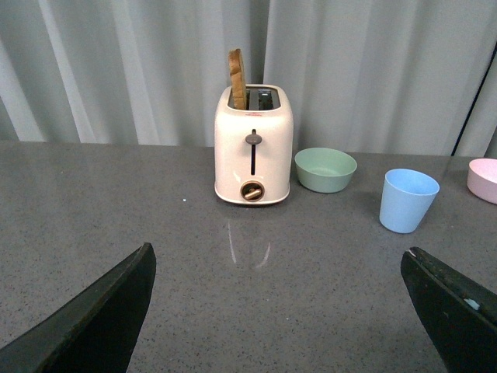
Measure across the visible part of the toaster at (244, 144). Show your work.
Real size ≈ 12.1 cm
Endpoints: (214, 144), (291, 144)
Apparent size = 291 − 214 = 77 px
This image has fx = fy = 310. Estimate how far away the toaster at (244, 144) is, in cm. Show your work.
Distance = focal length × real size ÷ apparent size = 310 × 12.1 ÷ 77 = 48.7 cm
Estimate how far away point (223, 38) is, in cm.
60.6
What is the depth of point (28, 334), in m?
0.063
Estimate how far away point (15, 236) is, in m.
0.474
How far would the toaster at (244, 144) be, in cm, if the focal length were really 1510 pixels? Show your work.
Distance = focal length × real size ÷ apparent size = 1510 × 12.1 ÷ 77 = 237.3 cm
